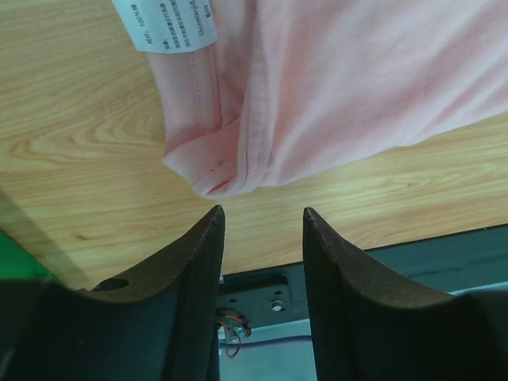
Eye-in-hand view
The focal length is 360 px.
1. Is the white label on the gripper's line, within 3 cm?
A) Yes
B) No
B
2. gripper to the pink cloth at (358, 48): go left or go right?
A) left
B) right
B
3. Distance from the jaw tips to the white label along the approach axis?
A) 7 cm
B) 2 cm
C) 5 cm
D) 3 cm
C
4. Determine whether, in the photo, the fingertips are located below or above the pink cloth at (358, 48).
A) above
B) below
B
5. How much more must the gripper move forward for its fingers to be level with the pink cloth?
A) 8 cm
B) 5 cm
B
